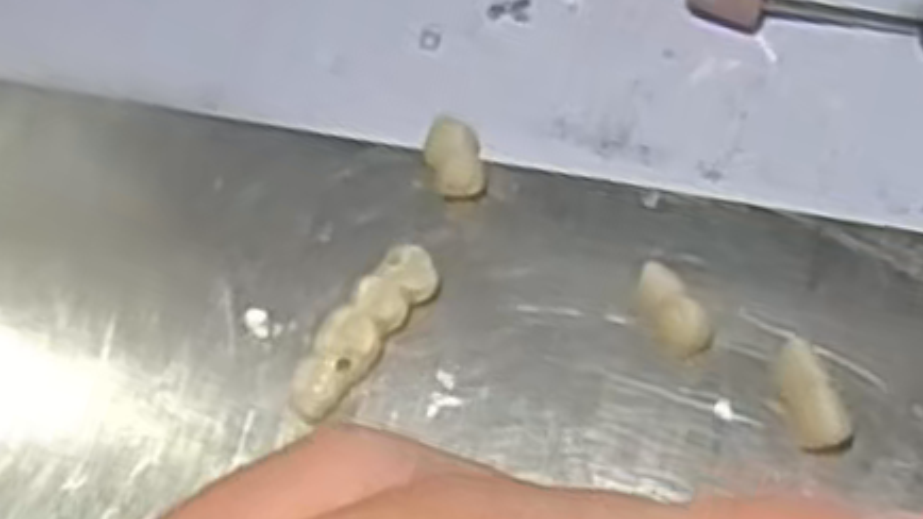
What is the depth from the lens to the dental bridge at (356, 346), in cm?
23.9
